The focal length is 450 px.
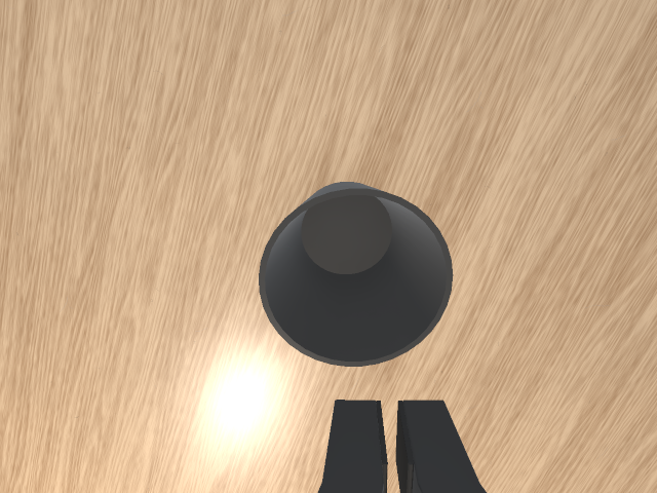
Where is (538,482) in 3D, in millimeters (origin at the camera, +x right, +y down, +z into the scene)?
(170, 191, 365)

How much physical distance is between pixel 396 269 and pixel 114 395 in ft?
0.747

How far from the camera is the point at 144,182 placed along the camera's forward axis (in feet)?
0.912

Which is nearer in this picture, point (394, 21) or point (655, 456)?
point (394, 21)

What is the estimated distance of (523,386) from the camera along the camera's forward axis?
0.334 m

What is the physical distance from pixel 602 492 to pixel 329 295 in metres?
0.299

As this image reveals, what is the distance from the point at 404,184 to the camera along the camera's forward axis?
28.1 centimetres

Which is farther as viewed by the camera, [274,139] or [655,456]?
[655,456]

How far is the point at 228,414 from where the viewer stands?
1.107ft

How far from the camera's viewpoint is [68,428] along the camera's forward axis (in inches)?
13.36

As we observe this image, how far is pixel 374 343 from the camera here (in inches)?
9.29

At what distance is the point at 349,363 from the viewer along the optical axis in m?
0.227

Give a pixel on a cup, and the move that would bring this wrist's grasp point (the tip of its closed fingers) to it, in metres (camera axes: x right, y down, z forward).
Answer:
[355, 275], offset (0.003, -0.025, 0.186)

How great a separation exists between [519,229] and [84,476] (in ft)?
1.230

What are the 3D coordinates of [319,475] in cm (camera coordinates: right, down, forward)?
(-0.7, 18.2, 35.9)

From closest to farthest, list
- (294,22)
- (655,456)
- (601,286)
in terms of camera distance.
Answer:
(294,22) → (601,286) → (655,456)

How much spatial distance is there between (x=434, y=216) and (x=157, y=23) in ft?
0.645

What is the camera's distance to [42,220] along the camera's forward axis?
28.5 centimetres
